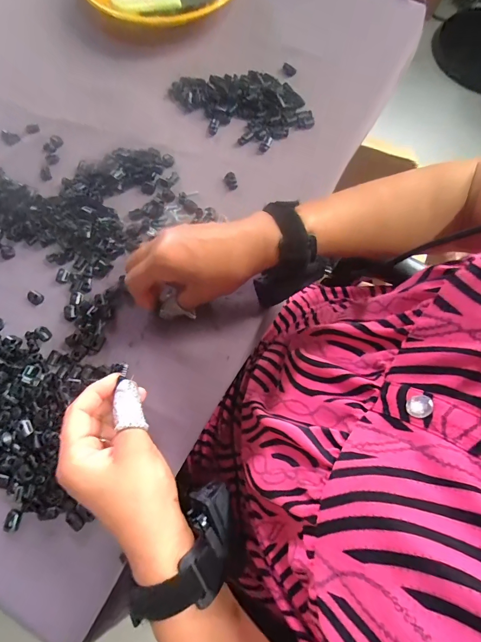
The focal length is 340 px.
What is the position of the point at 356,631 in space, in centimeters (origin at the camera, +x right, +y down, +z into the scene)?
(5.0, 13.5, 14.8)

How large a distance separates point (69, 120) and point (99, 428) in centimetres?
40.4

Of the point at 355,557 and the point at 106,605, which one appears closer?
the point at 355,557

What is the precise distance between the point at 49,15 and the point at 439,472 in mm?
747

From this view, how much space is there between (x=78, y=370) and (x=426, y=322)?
303mm

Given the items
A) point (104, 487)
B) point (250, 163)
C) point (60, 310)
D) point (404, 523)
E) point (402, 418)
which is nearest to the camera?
point (404, 523)

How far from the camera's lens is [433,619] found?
0.425 feet

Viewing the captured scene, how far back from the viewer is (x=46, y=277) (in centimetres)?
37.2

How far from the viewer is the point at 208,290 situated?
0.309m

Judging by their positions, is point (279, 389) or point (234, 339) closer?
point (279, 389)

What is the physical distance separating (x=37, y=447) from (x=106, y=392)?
0.284 feet

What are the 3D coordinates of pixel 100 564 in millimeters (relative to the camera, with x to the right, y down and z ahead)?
(-116, 203, 284)

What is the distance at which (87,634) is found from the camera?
10.66 inches

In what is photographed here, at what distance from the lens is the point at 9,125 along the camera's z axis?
44.4 centimetres

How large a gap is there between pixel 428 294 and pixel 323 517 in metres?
0.147

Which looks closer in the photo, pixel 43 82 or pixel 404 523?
pixel 404 523

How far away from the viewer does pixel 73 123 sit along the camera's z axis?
1.464 feet

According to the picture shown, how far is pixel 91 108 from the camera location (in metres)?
0.453

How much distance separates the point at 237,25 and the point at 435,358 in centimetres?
56.2

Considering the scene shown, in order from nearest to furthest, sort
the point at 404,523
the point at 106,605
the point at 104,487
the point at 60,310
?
the point at 404,523, the point at 104,487, the point at 106,605, the point at 60,310

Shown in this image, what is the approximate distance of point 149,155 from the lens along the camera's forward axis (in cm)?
42.1

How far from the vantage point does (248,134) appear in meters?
0.437

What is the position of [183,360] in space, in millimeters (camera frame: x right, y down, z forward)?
(-56, 39, 337)
